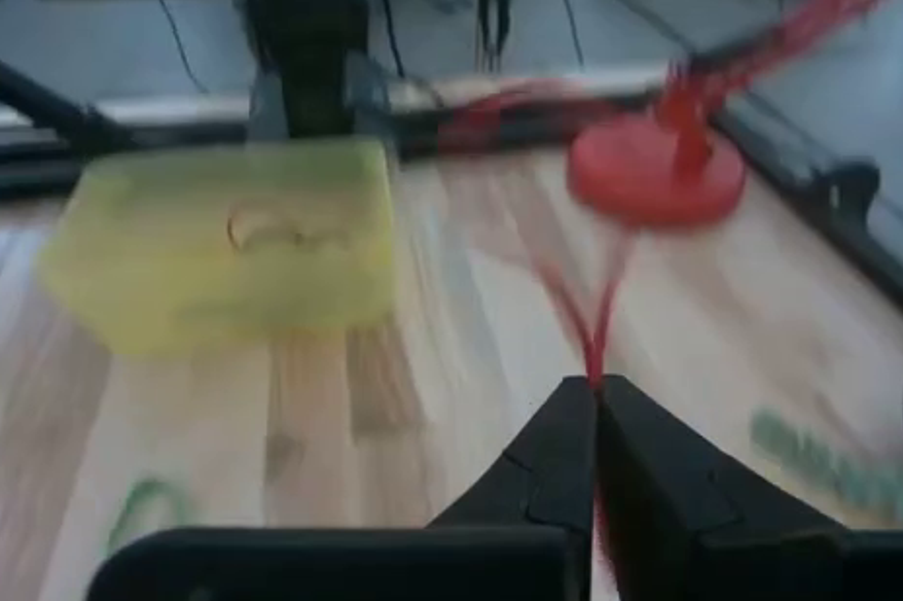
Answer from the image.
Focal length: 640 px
> For a 100 mm opening, is the yellow translucent bin narrow enough?
no
